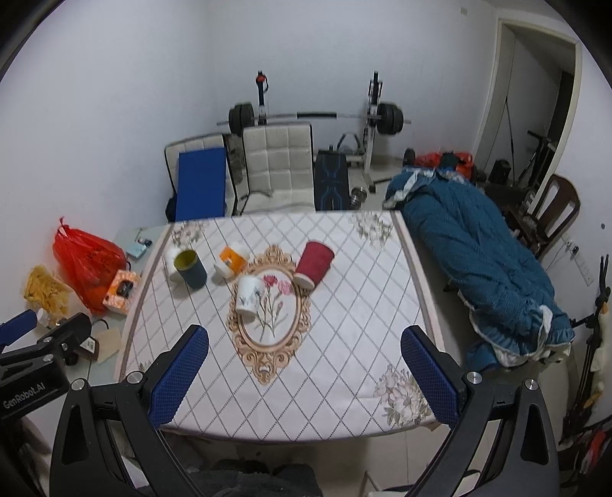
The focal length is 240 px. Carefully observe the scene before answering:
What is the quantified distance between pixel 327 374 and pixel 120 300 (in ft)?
2.069

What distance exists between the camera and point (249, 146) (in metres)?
1.220

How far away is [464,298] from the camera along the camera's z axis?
108.8cm

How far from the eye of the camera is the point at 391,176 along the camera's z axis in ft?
7.635

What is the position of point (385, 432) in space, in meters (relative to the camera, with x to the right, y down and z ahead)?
(0.179, 0.377, 0.391)

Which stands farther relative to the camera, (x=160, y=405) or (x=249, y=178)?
(x=249, y=178)

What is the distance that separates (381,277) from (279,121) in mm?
1866

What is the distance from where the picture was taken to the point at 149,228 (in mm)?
816

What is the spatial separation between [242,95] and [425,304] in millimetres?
2297

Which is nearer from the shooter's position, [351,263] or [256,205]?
[351,263]

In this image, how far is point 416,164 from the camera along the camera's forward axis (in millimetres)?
2125

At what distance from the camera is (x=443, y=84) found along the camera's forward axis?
1.621 meters

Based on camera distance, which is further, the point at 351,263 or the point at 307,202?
the point at 307,202

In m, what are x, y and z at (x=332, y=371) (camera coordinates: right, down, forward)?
(0.064, 0.253, 0.493)

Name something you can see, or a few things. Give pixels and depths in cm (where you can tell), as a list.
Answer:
- red cup [314,264]: 60.3 cm
- white flowered cup [248,293]: 55.9 cm
- dark blue cup [190,268]: 56.5 cm
- blue quilt [482,264]: 103.3 cm
- small white cup [171,260]

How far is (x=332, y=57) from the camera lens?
155.3 centimetres

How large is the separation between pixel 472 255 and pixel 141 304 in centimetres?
155.4

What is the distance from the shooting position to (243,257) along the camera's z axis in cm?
64.3
